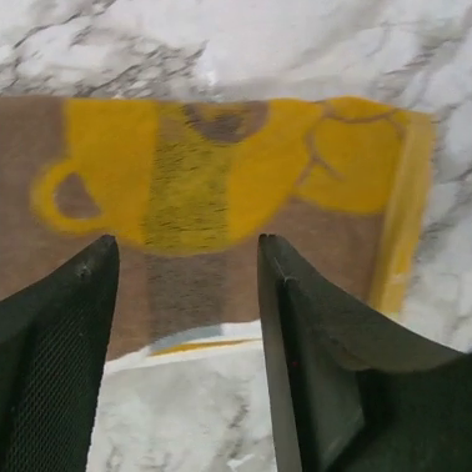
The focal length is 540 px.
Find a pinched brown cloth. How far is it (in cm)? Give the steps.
Pixel: (184, 177)
Edges: (210, 335), (211, 104)
Span in pixels = √((211 - 210)² + (335 - 104)²) = 231 px
Physical span ≈ 12.4 cm
Distance from the camera = focal length × physical span / span in pixels = 540 × 12.4 / 231 = 29.0 cm
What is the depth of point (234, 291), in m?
0.30
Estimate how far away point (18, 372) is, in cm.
7.0
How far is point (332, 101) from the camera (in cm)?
30.5
